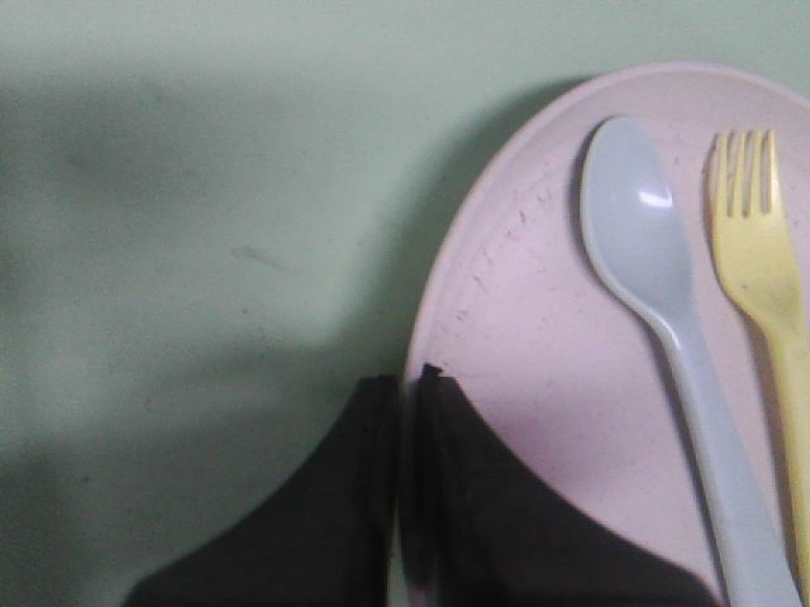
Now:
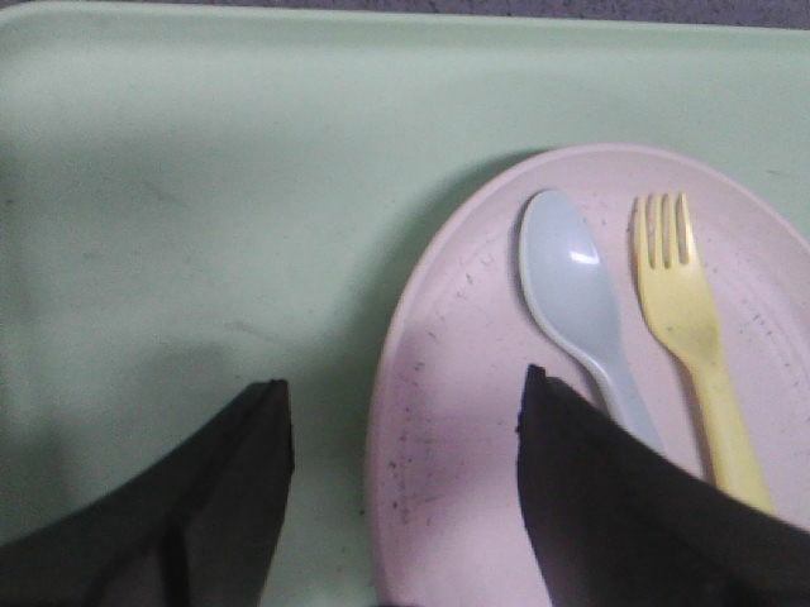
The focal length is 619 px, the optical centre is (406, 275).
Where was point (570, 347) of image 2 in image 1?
[634, 301]
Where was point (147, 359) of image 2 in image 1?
[145, 291]
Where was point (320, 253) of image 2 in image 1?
[350, 179]
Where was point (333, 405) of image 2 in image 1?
[361, 355]
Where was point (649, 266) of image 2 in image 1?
[726, 214]
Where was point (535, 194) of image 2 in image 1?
[604, 120]
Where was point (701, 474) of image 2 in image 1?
[771, 451]
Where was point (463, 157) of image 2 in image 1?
[518, 77]
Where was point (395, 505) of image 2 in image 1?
hidden
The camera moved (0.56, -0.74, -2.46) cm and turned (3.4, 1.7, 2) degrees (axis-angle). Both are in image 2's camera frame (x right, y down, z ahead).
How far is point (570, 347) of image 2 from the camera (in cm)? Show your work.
Same point in image 1: (634, 301)
Lens distortion: small
Corrected for the turn = (634, 301) rotated by (-3.4, -1.7, -2) degrees = (616, 330)
Parallax in x = 616 - 570 = 46 px
Pixels from centre = 616 - 406 = 210 px
Depth = (focal length · move right - pixels from centre · move ahead) / parallax = (619 · 0.56 - 210 · (-2.46)) / 46 = (346.64 - (-516.6)) / 46 = 863.24 / 46 = 18.8 cm
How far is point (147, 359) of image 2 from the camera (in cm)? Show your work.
Same point in image 1: (145, 291)
Lens distortion: small
Corrected for the turn = (145, 291) rotated by (-3.4, -1.7, -2) degrees = (123, 338)
Parallax in x = 123 - 147 = -24 px
Pixels from centre = 123 - 406 = -283 px
Depth = (focal length · move right - pixels from centre · move ahead) / parallax = (619 · 0.56 - (-283) · (-2.46)) / (-24) = (346.64 - 696.18) / (-24) = -349.54 / (-24) = 14.6 cm
